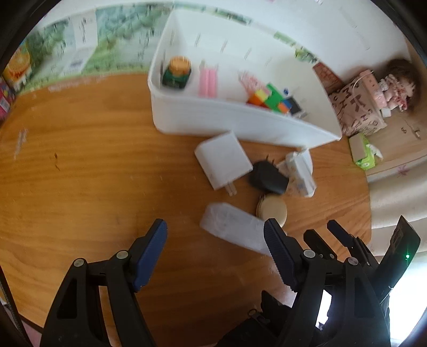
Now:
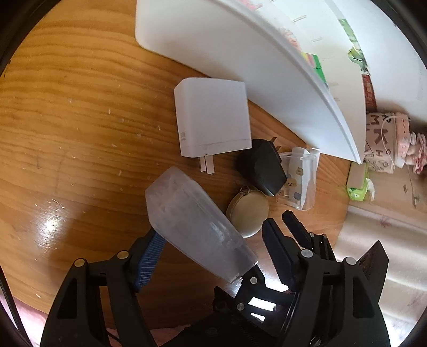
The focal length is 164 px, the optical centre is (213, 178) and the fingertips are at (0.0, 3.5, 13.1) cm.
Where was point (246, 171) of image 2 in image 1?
[257, 185]
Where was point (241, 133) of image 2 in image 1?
[243, 162]
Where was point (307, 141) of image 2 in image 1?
[294, 145]
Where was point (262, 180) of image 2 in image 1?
[270, 187]
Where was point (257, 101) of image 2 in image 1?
[245, 138]
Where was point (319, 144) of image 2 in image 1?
[304, 142]
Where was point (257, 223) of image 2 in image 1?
[281, 216]
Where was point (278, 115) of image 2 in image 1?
[264, 140]
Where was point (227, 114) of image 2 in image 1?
[230, 155]
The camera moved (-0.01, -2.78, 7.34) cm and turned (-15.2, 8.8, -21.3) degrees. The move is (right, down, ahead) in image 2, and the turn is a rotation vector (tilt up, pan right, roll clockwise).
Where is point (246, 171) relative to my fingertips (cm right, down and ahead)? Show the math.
Match in image 1: (257, 185)
Lens distortion: small
Corrected for the turn = (257, 185) rotated by (15.2, -8.8, 21.3) degrees = (234, 153)
Shift in y = 153 - 171 = -18 px
Pixels from centre = 153 - 178 = -25 px
Depth = (focal length * move down - pixels from centre * move ahead) / shift = (164 * (-2.78) - (-25) * 7.34) / (-18) = (-455.92 - (-183.5)) / (-18) = -272.42 / (-18) = 15.1 cm
Right of the camera = (x - centre x) * depth / focal length = (246 - 213) * 15.1 / 164 = 3.0 cm
Down from the camera = (y - centre y) * depth / focal length = (171 - 178) * 15.1 / 164 = -0.6 cm
From the fingertips = (right, down, depth) - fingertips = (3.0, -0.6, 15.1) - (0.0, 3.5, 13.1) = (3.0, -4.1, 2.0) cm
Between the fingers? no
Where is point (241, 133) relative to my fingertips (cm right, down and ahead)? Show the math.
Match in image 1: (243, 162)
Lens distortion: too large to triangulate
Depth by eye: about 12.0 cm
Right of the camera = (x - centre x) * depth / focal length = (241 - 213) * 12.0 / 164 = 2.0 cm
Down from the camera = (y - centre y) * depth / focal length = (133 - 178) * 12.0 / 164 = -3.3 cm
From the fingertips = (right, down, depth) - fingertips = (2.0, -3.3, 12.0) - (0.0, 3.5, 13.1) = (2.0, -6.8, -1.1) cm
Between the fingers? no
